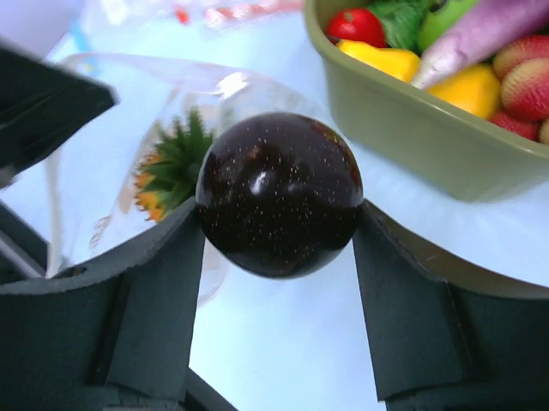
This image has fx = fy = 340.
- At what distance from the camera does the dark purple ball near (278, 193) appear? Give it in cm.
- Close to 11.4 cm.
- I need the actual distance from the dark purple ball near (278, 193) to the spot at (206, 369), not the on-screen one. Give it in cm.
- Estimated: 34.1 cm.
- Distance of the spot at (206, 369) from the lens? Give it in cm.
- Its depth is about 38.2 cm.
